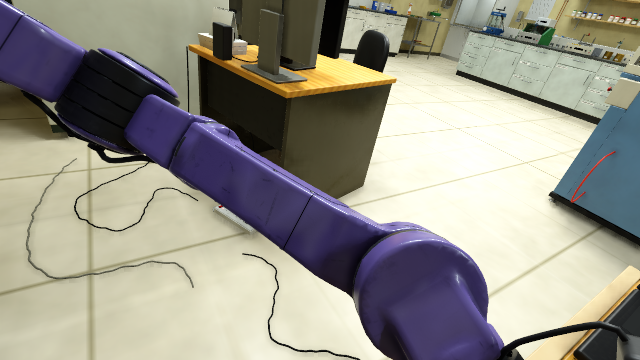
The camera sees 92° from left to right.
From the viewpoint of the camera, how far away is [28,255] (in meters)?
1.254

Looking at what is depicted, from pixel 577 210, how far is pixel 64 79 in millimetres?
2925

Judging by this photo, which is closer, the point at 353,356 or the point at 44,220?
the point at 353,356

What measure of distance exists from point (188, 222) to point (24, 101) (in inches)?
78.34

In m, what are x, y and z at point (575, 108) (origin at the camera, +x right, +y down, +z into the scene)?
(4.181, -1.170, 5.081)

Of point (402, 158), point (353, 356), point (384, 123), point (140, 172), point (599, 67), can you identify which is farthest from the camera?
point (599, 67)

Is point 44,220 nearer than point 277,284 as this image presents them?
No

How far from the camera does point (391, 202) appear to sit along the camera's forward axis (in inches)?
80.27

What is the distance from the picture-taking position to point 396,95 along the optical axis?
4433 mm

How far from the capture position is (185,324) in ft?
3.695

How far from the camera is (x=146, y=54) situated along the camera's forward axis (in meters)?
2.006

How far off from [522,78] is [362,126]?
5433 millimetres

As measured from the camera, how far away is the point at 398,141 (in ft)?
9.721

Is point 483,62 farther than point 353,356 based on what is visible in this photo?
Yes

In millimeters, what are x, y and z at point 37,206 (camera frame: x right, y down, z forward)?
(-1355, 127, 1490)

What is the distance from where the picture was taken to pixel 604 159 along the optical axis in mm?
2087

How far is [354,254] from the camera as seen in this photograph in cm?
21.1

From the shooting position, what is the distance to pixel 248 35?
55.31 inches

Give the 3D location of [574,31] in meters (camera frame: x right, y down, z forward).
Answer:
(5.730, -3.343, 6.992)

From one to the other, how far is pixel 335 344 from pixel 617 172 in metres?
2.196

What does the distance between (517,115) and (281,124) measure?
14.790ft

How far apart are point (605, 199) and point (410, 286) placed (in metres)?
2.704

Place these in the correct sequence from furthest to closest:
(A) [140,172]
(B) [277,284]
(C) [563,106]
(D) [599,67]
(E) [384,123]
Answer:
(C) [563,106] > (D) [599,67] > (E) [384,123] > (A) [140,172] > (B) [277,284]
